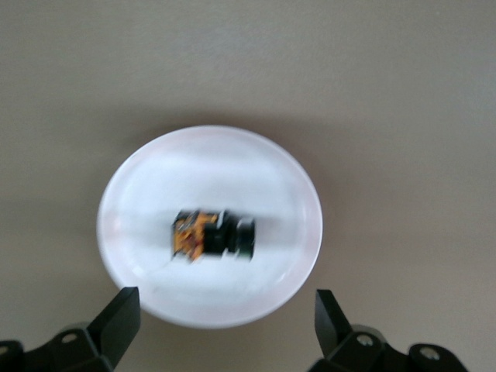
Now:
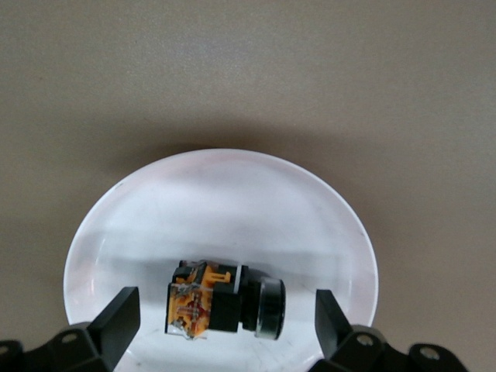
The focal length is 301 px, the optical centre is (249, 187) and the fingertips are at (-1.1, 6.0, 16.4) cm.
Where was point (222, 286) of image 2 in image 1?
[210, 224]
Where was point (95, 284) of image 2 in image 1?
[120, 232]
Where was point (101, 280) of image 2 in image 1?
[124, 228]
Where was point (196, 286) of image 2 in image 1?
[192, 225]
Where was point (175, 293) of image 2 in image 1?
[177, 230]
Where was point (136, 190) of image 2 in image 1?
[144, 160]
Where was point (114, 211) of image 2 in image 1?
[129, 177]
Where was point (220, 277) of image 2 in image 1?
[208, 219]
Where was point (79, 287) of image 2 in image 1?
[109, 234]
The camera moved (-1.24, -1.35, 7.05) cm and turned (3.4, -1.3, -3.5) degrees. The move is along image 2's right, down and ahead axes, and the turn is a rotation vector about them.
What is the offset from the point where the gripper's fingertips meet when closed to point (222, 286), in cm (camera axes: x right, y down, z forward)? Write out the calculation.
Same point in image 1: (210, 224)
Lens distortion: small
Corrected for the turn = (210, 224) rotated by (-3.4, 1.3, 3.5) degrees = (214, 240)
Shift in y = 240 − 286 = -46 px
Pixels from centre = 240 − 187 = 53 px
Depth = (focal length × move down − pixels from centre × move ahead) ÷ shift = (301 × (-1.35) − 53 × 7.05) ÷ (-46) = (-406.35 − 373.65) ÷ (-46) = -780 ÷ (-46) = 17.0 cm
Right of the camera = (x − centre x) × depth ÷ focal length = (222 − 249) × 17.0 ÷ 301 = -1.5 cm
Down from the camera = (y − centre y) × depth ÷ focal length = (286 − 187) × 17.0 ÷ 301 = 5.6 cm
Offset = (right, down, depth) − fingertips = (-1.5, 5.6, 17.0) − (-1.1, 6.0, 16.4) = (-0.4, -0.4, 0.6) cm
If I closed now, would that point be between the fingertips? maybe
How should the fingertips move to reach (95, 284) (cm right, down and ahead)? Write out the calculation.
Same point in image 1: (120, 232)
Lens distortion: small
Corrected for the turn = (120, 232) rotated by (-3.4, 1.3, 3.5) degrees = (124, 242)
Shift in y = 242 − 284 = -42 px
Pixels from centre = 242 − 187 = 55 px
Depth = (focal length × move down − pixels from centre × move ahead) ÷ shift = (301 × (-1.35) − 55 × 7.05) ÷ (-42) = (-406.35 − 387.75) ÷ (-42) = -794.1 ÷ (-42) = 18.9 cm
Right of the camera ≈ -9.8 cm
Down from the camera ≈ 6.2 cm
Offset = (right, down, depth) − fingertips = (-9.8, 6.2, 18.9) − (-1.1, 6.0, 16.4) = (-8.7, 0.2, 2.5) cm
If I closed now, would that point be between the fingertips? no
